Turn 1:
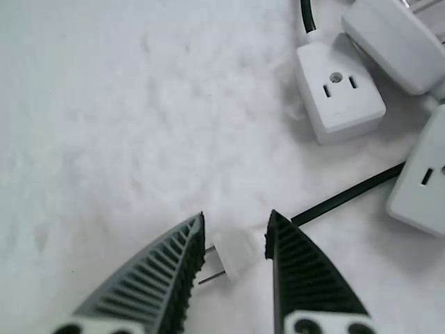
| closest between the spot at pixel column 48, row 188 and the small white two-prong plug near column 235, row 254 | the small white two-prong plug near column 235, row 254 |
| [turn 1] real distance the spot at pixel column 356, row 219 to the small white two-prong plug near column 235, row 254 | 53 millimetres |
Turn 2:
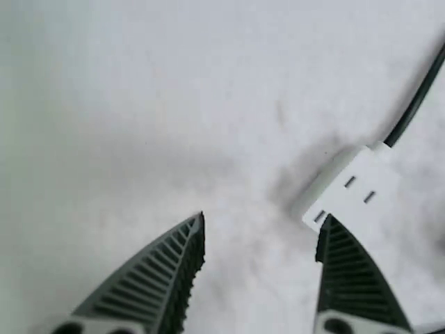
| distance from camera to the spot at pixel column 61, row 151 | 163 millimetres |
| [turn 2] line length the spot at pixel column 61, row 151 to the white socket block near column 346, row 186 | 144 millimetres |
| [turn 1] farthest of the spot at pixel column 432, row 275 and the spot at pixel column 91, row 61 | the spot at pixel column 91, row 61 |
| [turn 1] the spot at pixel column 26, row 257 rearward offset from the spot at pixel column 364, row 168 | 33 millimetres |
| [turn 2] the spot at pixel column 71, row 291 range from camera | 181 millimetres |
